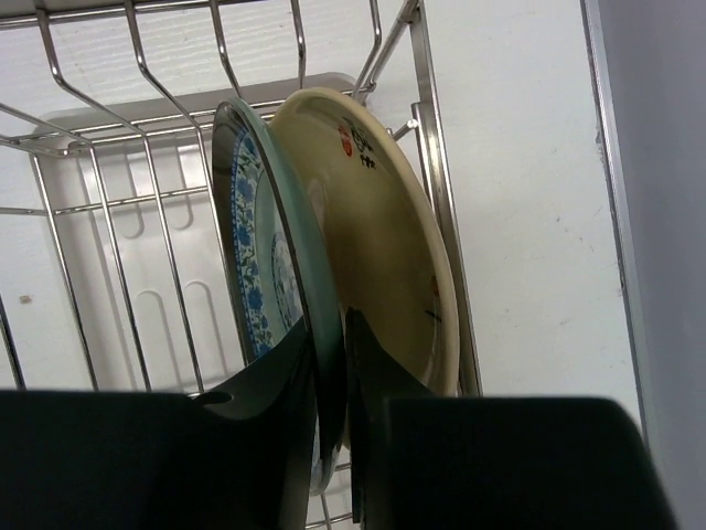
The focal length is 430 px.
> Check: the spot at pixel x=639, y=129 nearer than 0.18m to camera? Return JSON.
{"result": false}
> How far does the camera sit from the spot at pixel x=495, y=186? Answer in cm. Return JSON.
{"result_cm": 28.8}
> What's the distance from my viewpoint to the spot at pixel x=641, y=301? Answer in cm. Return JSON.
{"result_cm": 31.5}
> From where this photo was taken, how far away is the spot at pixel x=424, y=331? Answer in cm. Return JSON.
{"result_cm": 13.8}
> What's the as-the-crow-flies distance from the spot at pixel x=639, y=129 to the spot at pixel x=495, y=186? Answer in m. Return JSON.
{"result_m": 0.114}
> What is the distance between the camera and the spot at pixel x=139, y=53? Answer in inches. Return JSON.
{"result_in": 5.1}
